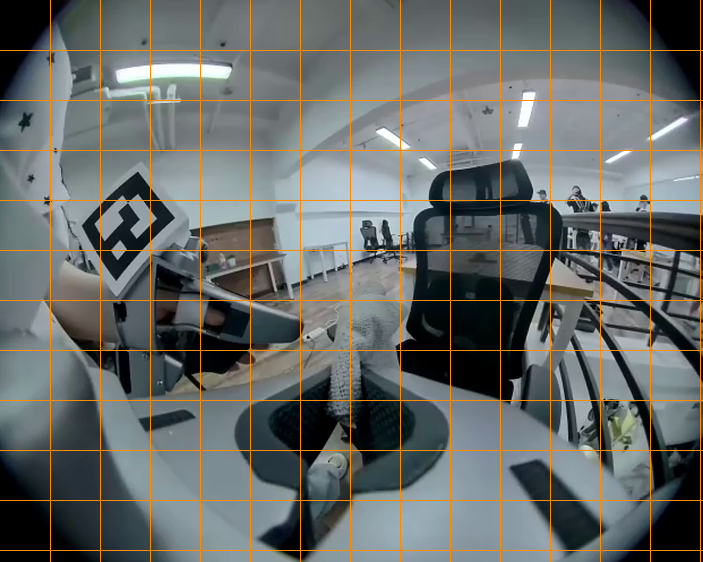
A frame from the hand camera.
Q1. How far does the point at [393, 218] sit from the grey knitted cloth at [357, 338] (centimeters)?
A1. 590 centimetres

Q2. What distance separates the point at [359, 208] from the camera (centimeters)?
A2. 428 centimetres

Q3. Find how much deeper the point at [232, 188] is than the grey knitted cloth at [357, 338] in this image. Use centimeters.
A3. 212 centimetres

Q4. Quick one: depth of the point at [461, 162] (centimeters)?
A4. 421 centimetres

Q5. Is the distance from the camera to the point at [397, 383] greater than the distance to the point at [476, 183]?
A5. no

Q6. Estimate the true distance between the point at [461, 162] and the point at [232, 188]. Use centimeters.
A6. 617 centimetres

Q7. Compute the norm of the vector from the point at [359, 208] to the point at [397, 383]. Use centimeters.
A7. 464 centimetres

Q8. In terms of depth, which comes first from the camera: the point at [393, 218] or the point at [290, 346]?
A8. the point at [290, 346]

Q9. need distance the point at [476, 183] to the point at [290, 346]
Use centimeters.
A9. 172 centimetres

